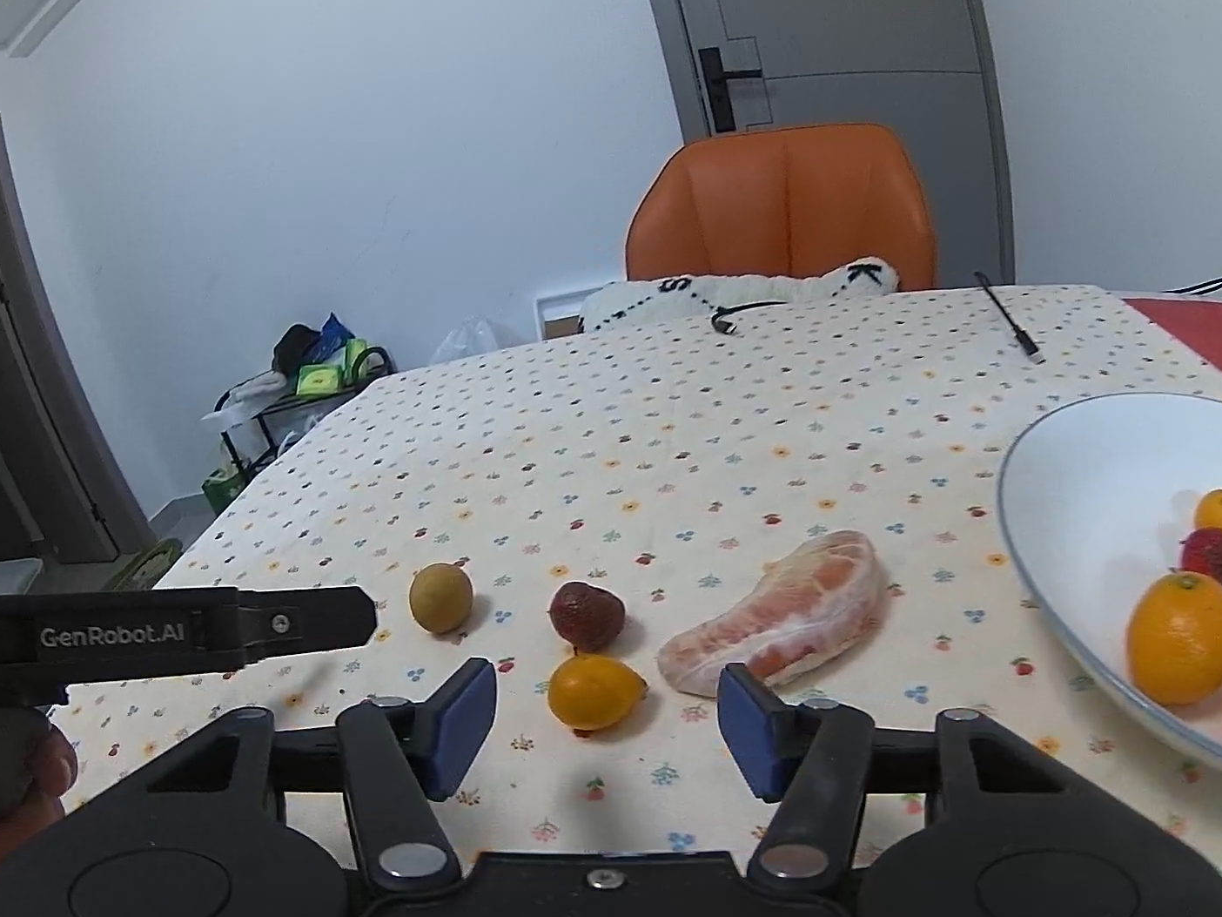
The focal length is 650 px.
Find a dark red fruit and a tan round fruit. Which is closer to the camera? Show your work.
Dark red fruit: at (585, 615), depth: about 21.9 cm
Tan round fruit: at (441, 597), depth: about 24.7 cm
Depths: 21.9 < 24.7
Closer: dark red fruit
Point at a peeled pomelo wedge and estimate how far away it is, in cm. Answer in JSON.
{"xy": [788, 612], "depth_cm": 19.5}
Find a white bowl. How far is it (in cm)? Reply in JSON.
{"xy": [1057, 458], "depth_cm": 20.7}
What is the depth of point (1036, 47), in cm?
94.2
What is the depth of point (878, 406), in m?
0.338
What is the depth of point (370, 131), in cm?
155.1
